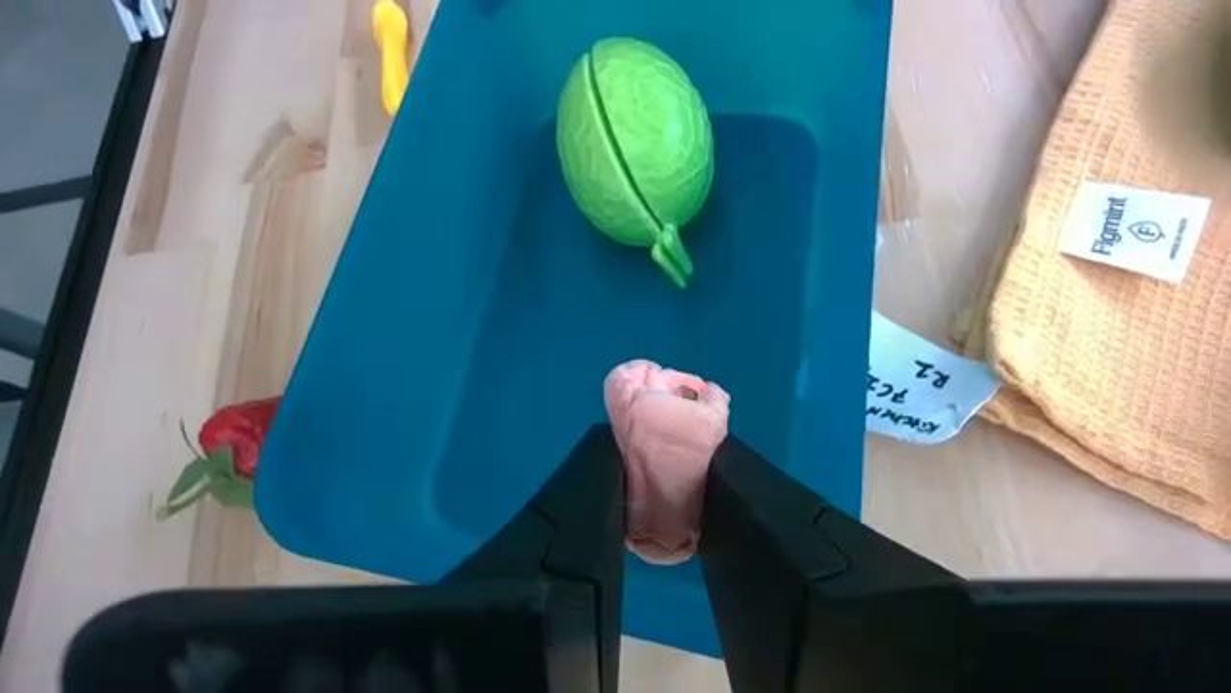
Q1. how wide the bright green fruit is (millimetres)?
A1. Something like 49 mm.

